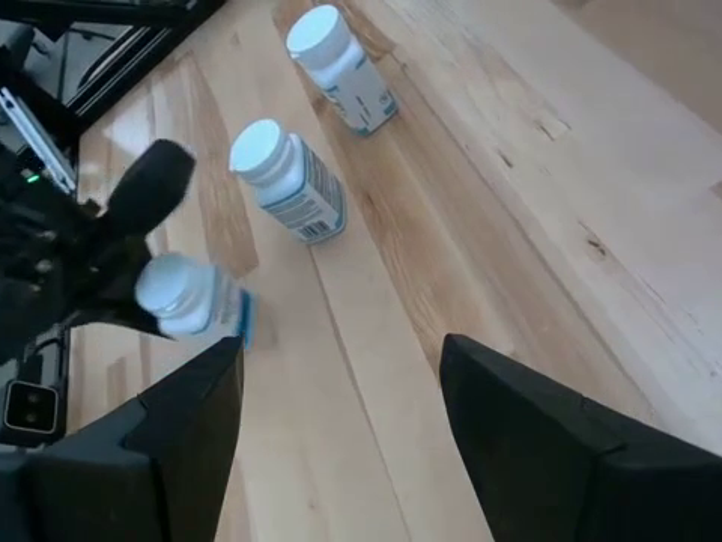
**For someone facing the camera, would it be right to tell them the small white-capped bottle at [325, 47] is on their left compared to the tiny bottle at [197, 301]?**
Yes

**Turn this photo 90° to the right: does the tiny bottle at [197, 301] end up below or above the small white-capped bottle at [325, 47]?**
Above

